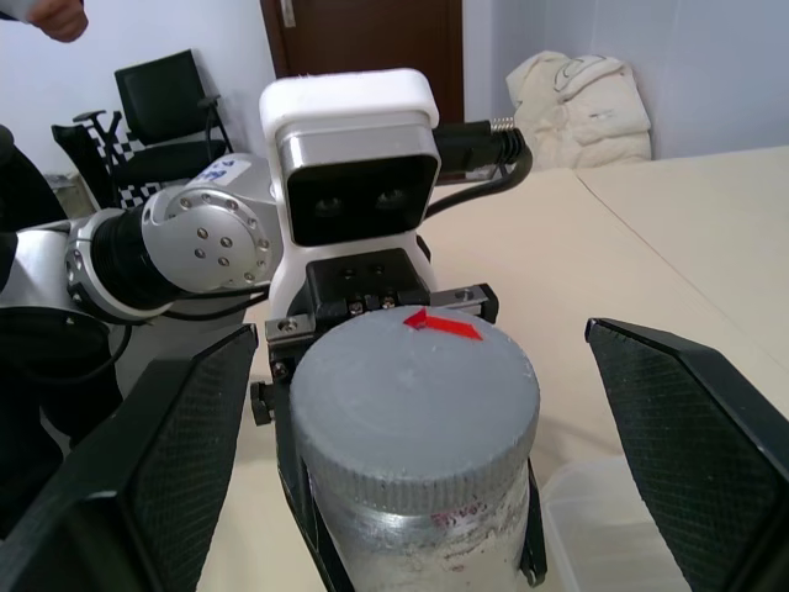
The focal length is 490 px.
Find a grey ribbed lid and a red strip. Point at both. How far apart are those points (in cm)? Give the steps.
Grey ribbed lid: pixel (414, 422), depth ≈ 8.2 cm
Red strip: pixel (421, 321), depth ≈ 10.4 cm
Difference across the image ≈ 1.6 cm
Depth difference = 10.4 - 8.2 = 2.2 cm
Distance = √(difference across the image² + depth difference²) = √(1.6² + 2.2²) = 2.7 cm
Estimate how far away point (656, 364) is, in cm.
7.9
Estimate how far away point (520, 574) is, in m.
0.108
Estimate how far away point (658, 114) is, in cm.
108.8
